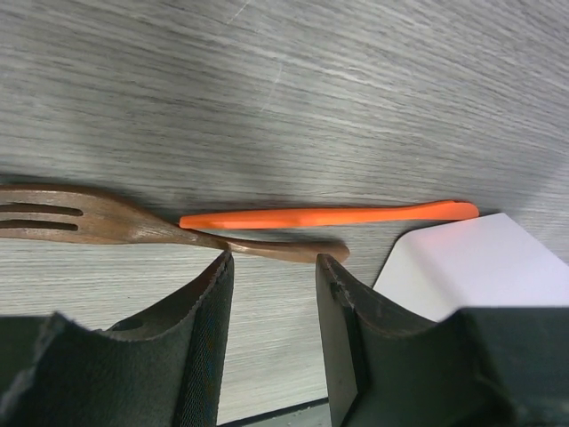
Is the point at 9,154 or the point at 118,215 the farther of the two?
the point at 118,215

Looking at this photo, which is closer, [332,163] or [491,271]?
[332,163]

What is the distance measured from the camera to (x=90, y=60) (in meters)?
0.092

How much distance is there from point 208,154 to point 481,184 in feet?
0.530

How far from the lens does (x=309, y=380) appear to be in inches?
13.11

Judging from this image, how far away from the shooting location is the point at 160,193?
0.129 m

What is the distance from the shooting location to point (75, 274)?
0.462ft

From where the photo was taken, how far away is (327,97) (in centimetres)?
12.6

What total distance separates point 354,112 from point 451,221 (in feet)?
0.406

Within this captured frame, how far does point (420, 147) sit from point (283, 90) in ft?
0.255

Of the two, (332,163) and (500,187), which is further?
(500,187)

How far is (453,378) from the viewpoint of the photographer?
0.125ft

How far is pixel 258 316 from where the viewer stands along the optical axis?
0.216m

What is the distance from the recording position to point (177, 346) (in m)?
0.061

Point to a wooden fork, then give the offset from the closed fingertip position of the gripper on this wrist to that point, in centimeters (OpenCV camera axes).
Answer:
(89, 222), offset (-6.7, -1.6, -2.5)

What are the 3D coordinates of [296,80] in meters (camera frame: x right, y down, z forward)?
(0.004, -0.045, 0.117)

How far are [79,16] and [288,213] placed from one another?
0.333 ft

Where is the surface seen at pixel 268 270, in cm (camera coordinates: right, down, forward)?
(-0.9, 2.9, 18.6)
